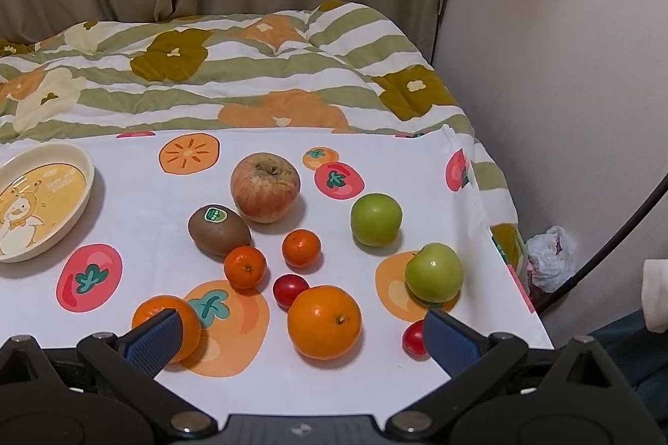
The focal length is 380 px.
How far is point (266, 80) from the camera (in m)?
0.89
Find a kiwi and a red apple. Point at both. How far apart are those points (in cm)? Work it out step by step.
Kiwi: pixel (219, 231), depth ≈ 34.9 cm
Red apple: pixel (264, 186), depth ≈ 35.5 cm
Difference in the image plane ≈ 6.0 cm
Depth difference = 35.5 − 34.9 = 0.6 cm
Distance = √(difference in the image plane² + depth difference²) = √(6.0² + 0.6²) = 6.0 cm
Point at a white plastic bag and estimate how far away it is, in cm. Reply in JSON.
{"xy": [551, 256], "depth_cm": 70.5}
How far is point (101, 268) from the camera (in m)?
0.35
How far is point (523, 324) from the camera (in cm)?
26.8
